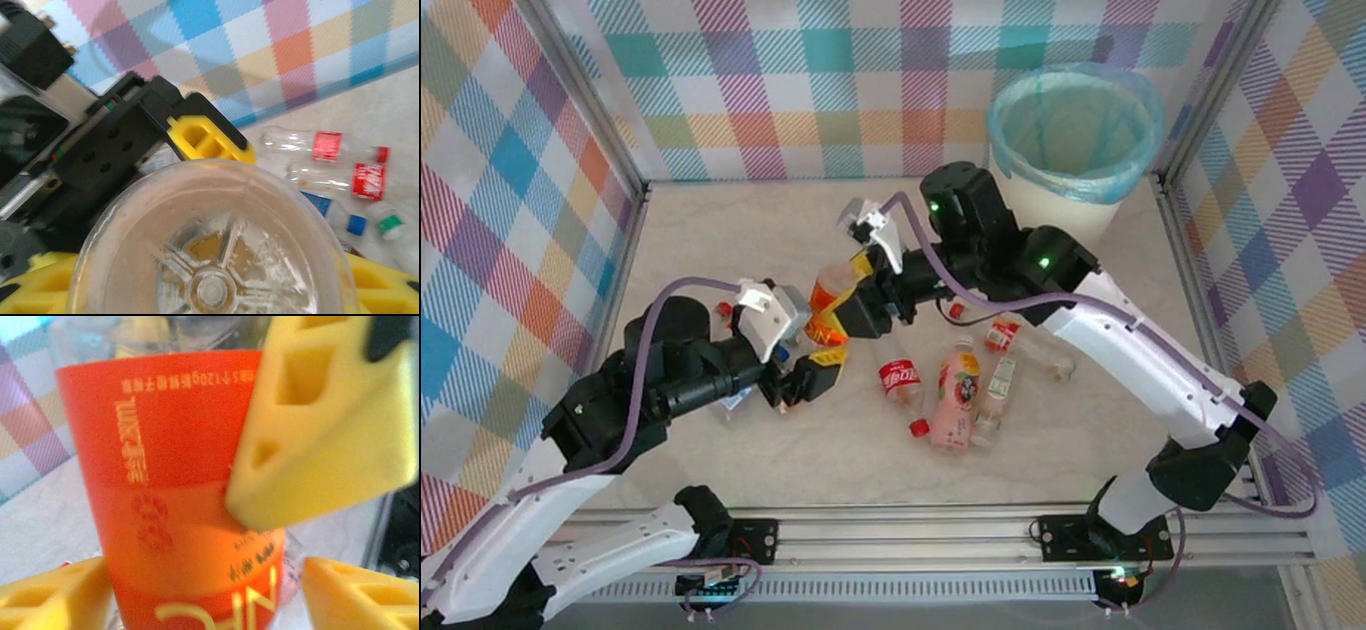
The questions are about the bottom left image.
1. What is the full left/right, up/down, forward/back move of the jaws toward the orange-labelled bottle seen at 176,479 in cm?
0.7 cm to the left, 4.8 cm up, 2.2 cm back
